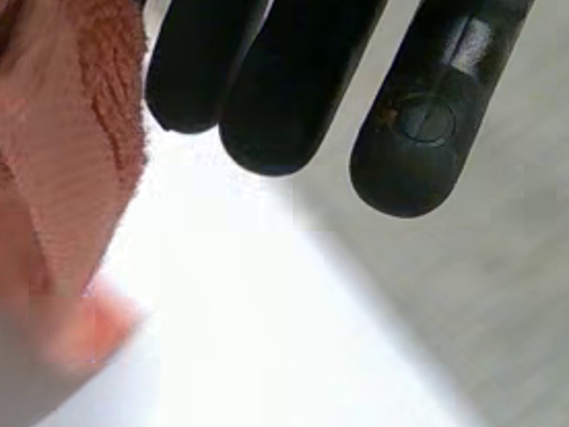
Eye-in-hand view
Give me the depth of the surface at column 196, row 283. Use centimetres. Close to 53.8 centimetres.
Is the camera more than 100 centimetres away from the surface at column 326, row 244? nope
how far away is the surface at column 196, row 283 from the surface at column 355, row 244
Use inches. About 9.0 inches apart.
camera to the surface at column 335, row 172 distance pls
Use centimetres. 71.9 centimetres, roughly.
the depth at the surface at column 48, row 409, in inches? Roughly 14.7 inches from the viewpoint.
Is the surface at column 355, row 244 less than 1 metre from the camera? yep
